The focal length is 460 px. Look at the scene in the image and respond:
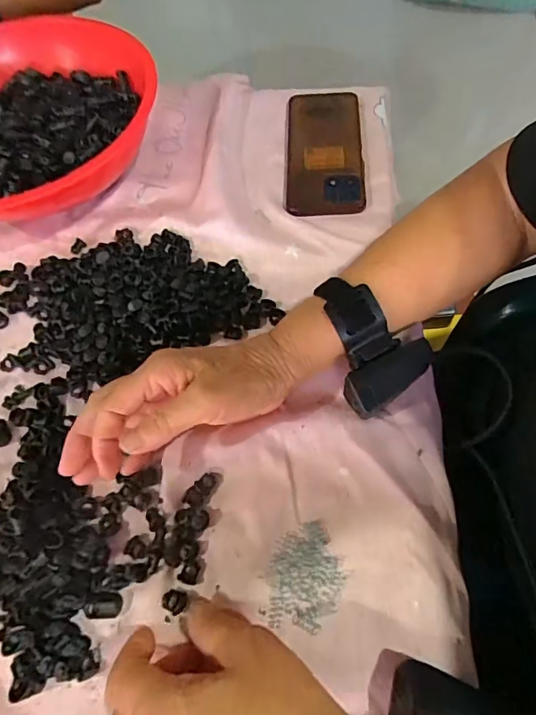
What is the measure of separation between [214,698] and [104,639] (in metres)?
0.118

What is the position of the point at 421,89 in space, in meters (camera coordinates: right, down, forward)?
(0.567, -0.986, 1.518)

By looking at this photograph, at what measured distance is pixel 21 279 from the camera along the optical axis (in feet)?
1.474

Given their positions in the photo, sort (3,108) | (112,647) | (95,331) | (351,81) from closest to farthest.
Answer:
(112,647)
(95,331)
(3,108)
(351,81)

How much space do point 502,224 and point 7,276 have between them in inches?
16.72

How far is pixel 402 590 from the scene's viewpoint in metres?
0.306

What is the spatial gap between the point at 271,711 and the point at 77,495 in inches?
7.80

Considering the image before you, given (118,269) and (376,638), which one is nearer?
(376,638)

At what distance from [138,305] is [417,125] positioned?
5.532ft

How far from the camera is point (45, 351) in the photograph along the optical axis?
0.416m

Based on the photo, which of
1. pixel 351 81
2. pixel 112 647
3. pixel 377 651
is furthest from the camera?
pixel 351 81

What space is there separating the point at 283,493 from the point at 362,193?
277 millimetres

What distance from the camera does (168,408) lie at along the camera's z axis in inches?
11.93

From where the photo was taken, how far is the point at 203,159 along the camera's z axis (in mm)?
465

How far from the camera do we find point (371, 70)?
1435 mm

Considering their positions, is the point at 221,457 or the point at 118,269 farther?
the point at 118,269

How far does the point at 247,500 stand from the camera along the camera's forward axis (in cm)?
34.7

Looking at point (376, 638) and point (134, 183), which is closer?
point (376, 638)

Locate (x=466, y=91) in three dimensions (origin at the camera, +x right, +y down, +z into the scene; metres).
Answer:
(0.753, -1.009, 1.536)

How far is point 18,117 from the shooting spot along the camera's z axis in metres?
0.461

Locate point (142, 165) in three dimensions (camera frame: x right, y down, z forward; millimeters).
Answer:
(-121, -200, 481)

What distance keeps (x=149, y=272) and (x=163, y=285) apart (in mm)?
19

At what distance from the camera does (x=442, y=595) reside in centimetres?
30.2
